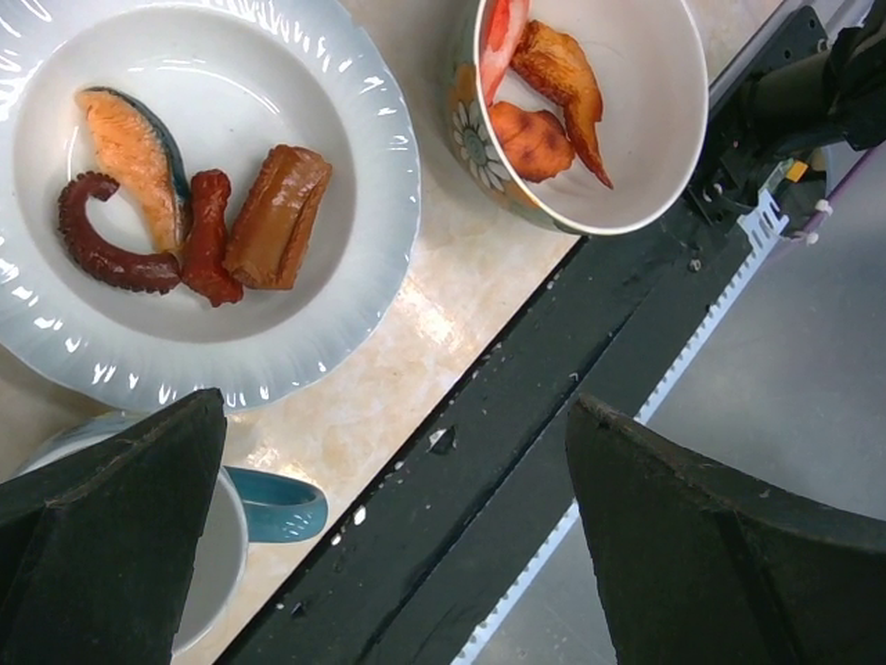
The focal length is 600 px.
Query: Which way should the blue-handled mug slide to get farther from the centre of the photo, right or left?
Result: left
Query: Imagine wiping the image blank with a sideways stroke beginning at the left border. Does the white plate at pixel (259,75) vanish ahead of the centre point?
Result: yes
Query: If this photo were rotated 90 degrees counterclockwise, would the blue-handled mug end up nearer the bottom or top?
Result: bottom
